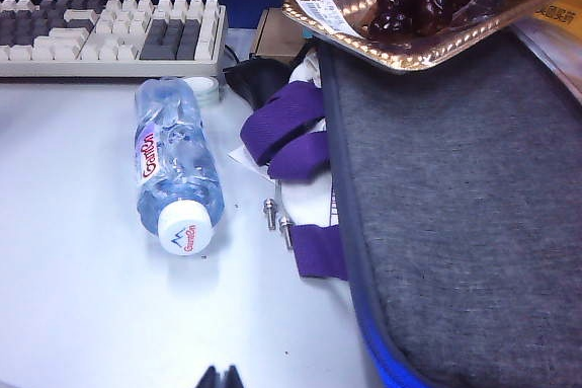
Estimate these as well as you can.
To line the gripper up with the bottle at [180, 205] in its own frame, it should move 4.3 cm to the left and 6.6 cm down.
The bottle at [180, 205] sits 17.7 cm from the gripper's fingertips.
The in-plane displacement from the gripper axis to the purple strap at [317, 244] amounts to 3.8 cm to the right and 9.4 cm down.
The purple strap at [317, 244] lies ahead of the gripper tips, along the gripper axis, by 15.9 cm.
